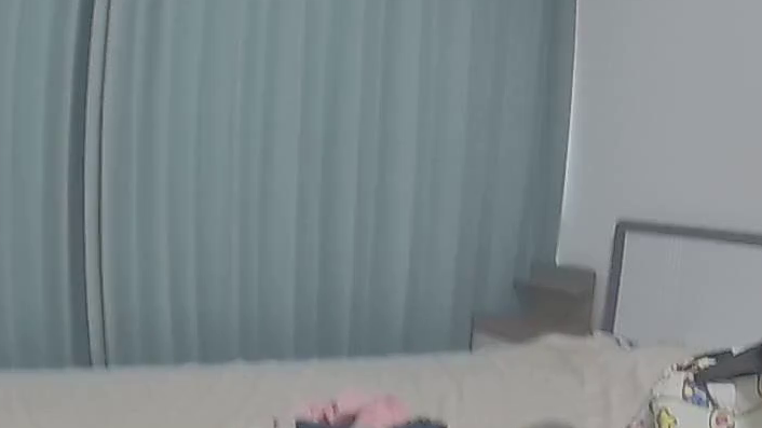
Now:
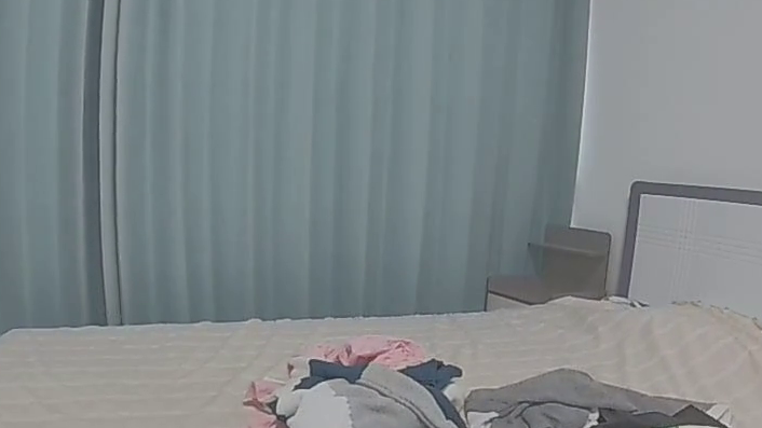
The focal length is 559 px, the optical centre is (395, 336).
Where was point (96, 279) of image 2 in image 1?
[80, 318]
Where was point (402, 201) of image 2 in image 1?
[387, 241]
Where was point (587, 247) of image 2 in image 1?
[572, 285]
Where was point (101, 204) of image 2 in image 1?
[87, 245]
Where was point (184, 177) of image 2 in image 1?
[169, 218]
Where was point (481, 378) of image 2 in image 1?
out of view
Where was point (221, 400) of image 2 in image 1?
out of view
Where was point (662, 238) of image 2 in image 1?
[647, 277]
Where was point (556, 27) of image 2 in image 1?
[541, 65]
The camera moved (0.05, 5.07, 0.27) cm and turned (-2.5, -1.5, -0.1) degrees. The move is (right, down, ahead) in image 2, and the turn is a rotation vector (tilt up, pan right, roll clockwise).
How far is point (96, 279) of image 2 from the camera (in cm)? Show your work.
Match in image 1: (80, 318)
Lens distortion: too large to triangulate
Estimated depth ≈ 145.2 cm
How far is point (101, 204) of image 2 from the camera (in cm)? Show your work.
Match in image 1: (87, 245)
Lens distortion: too large to triangulate
Estimated depth ≈ 138.7 cm
